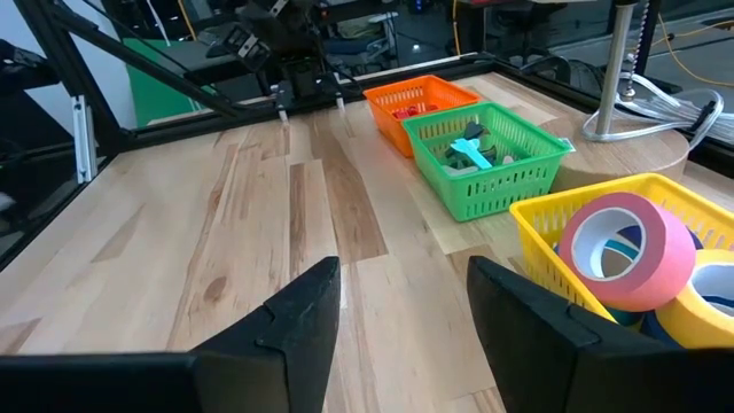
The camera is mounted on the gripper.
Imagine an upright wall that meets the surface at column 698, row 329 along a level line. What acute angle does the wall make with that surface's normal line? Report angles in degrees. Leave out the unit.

88

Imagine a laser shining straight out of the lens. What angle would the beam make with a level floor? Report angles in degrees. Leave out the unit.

33

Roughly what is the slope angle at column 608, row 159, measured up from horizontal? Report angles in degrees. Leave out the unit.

1

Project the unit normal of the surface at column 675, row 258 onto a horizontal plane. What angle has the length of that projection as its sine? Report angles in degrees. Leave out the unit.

62

